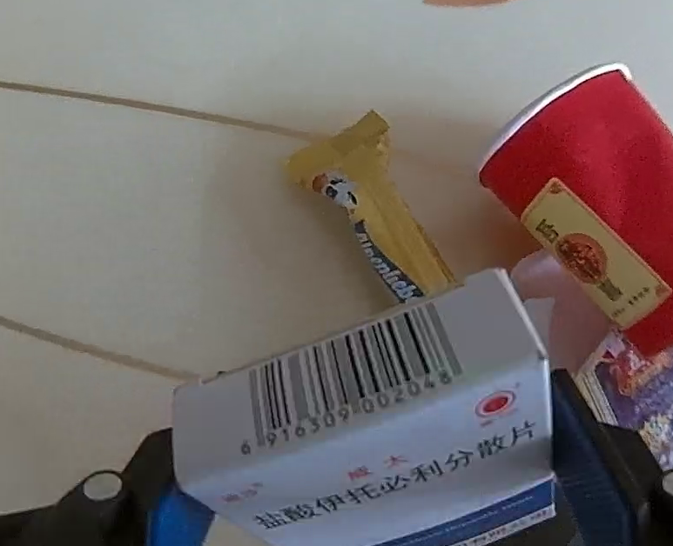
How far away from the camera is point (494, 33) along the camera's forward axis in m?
0.220

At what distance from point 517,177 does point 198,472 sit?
0.125 meters

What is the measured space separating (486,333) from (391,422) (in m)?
0.019

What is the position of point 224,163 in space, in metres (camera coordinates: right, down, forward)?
(-0.044, -0.042, 0.203)

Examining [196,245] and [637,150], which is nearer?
[637,150]

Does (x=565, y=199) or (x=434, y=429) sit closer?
(x=434, y=429)

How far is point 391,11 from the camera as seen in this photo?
219mm

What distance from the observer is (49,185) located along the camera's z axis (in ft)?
0.649

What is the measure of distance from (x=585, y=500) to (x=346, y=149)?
0.141 m

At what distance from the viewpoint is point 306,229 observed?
0.200m

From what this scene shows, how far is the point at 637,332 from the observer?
0.146 m

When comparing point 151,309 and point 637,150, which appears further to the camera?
point 151,309

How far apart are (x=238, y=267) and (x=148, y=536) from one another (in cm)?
13.2

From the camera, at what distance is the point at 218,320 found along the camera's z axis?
0.193 m

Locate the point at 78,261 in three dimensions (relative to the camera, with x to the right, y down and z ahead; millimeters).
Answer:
(-102, -4, 194)

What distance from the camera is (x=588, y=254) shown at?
0.146 meters

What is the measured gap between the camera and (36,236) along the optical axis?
19.4cm

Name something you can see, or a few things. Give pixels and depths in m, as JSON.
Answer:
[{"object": "medicine box", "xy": [380, 438], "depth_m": 0.075}]
